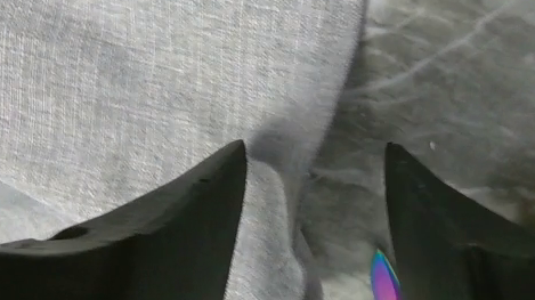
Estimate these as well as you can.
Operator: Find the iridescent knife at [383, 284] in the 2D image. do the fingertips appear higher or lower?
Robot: Higher
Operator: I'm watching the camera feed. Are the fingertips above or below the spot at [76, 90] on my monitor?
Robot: Below
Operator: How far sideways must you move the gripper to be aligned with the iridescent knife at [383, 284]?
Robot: Right: 1.1 inches
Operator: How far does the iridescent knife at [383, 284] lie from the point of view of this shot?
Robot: About 7.4 inches
